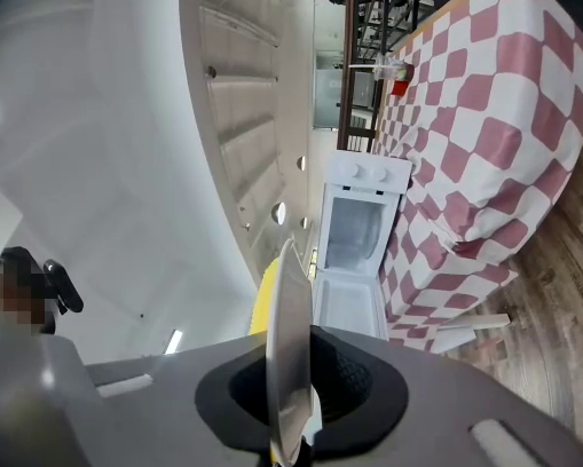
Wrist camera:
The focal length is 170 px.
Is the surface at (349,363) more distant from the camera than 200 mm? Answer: No.
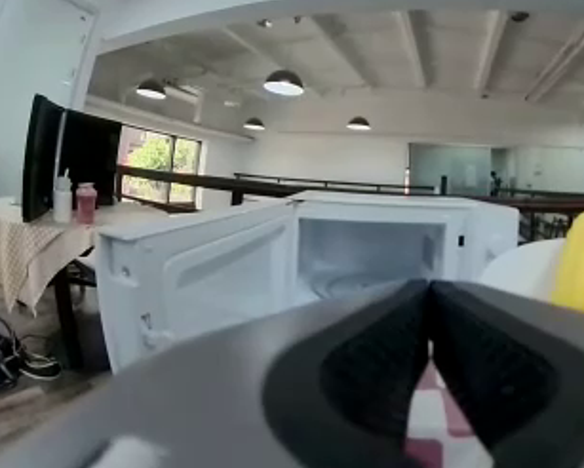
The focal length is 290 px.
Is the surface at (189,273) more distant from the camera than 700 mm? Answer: No.
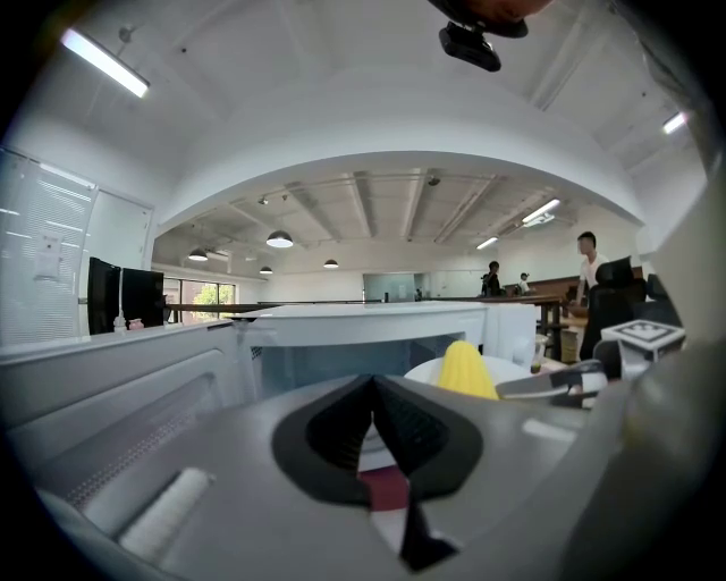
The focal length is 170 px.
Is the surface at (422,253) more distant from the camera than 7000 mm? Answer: No.
